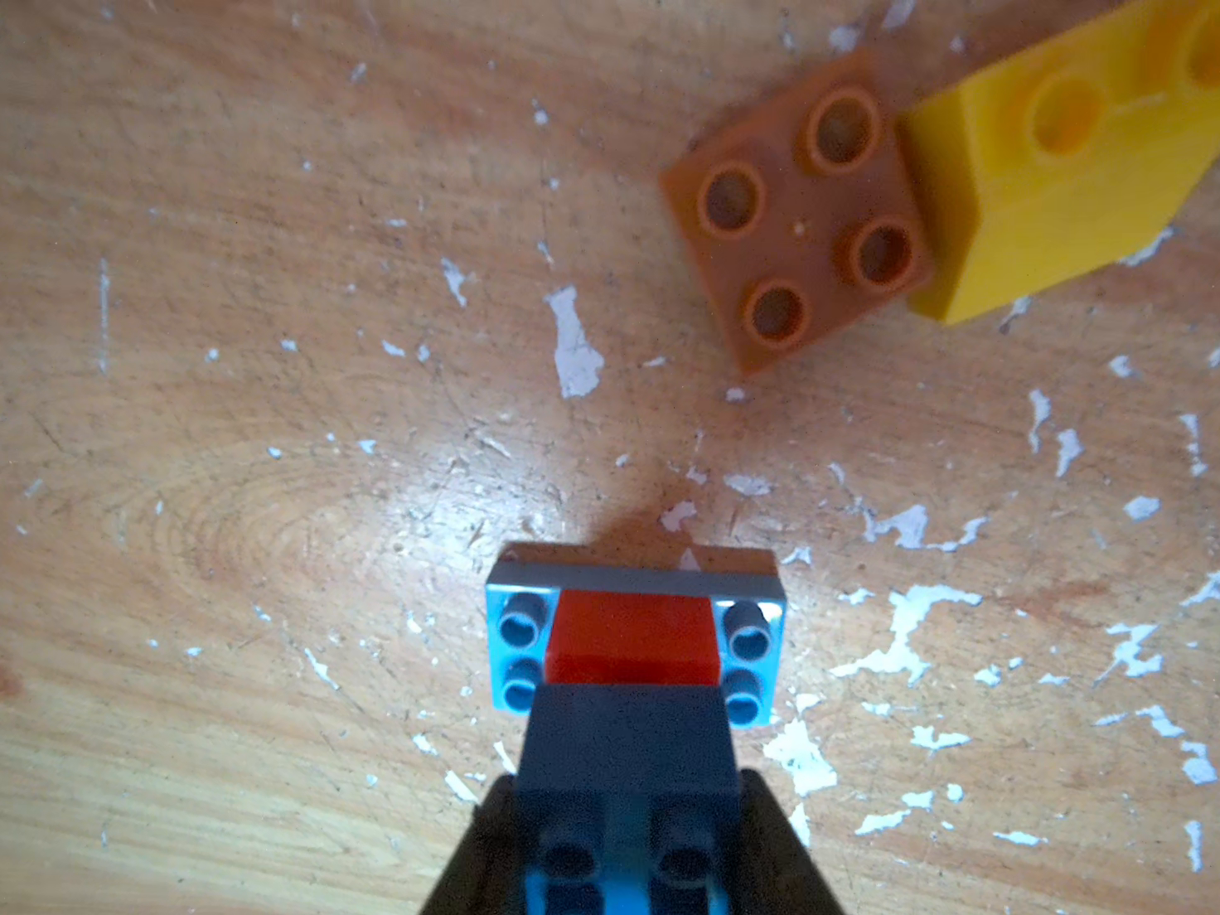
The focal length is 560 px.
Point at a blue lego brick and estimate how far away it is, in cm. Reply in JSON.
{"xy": [625, 796], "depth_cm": 7.7}
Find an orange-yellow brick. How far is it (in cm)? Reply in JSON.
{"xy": [1062, 153], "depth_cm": 6.6}
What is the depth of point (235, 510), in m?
0.124
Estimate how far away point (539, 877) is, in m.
0.082
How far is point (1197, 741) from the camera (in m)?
0.135
